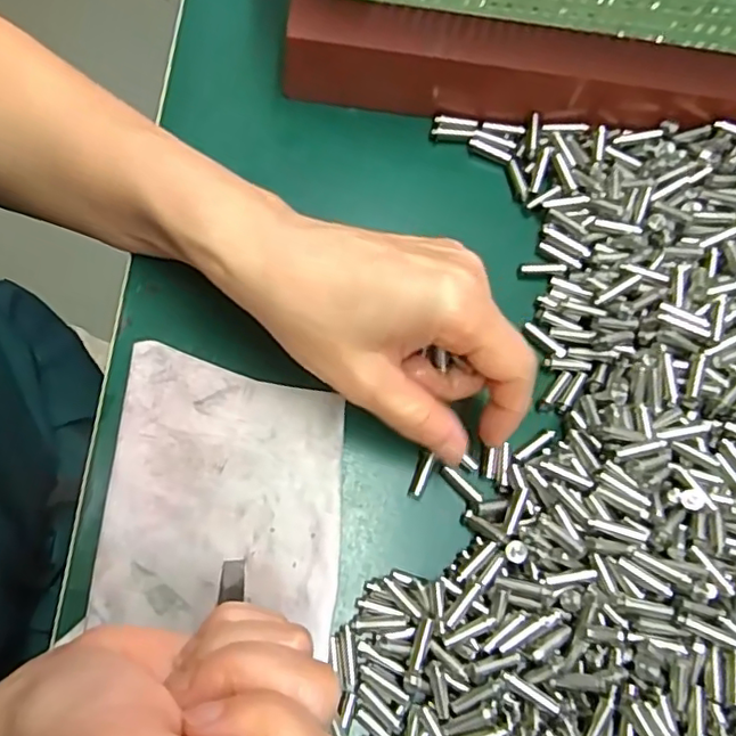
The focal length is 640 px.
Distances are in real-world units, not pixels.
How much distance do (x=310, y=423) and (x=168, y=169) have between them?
112 mm

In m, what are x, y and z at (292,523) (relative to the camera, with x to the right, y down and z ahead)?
(-0.030, 0.062, 0.248)

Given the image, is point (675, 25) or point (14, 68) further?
point (675, 25)

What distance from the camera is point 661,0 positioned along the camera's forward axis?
0.970 ft

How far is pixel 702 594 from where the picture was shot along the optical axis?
0.778 ft

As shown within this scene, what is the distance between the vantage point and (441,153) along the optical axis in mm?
331

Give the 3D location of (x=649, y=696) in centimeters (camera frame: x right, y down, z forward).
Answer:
(9.9, 11.6, 22.2)

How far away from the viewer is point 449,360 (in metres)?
0.253

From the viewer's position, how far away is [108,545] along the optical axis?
23.4 centimetres

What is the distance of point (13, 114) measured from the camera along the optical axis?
0.258 metres

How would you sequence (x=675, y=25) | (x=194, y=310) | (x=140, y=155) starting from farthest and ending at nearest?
(x=675, y=25) > (x=194, y=310) > (x=140, y=155)

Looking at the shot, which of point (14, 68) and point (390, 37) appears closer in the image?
point (14, 68)

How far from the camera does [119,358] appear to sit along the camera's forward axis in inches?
10.35

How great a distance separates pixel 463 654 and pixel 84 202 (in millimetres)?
231

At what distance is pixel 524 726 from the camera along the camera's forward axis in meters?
0.218

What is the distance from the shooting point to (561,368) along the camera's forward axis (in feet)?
0.950

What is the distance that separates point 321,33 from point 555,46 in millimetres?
108

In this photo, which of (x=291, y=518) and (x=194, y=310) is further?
(x=194, y=310)

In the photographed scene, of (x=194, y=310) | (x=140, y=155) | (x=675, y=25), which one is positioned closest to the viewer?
(x=140, y=155)

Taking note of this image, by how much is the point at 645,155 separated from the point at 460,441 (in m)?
0.179

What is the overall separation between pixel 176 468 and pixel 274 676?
0.370 feet

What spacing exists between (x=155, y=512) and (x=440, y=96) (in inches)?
9.26

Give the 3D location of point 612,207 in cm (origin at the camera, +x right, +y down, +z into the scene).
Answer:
(11.3, -7.3, 31.3)
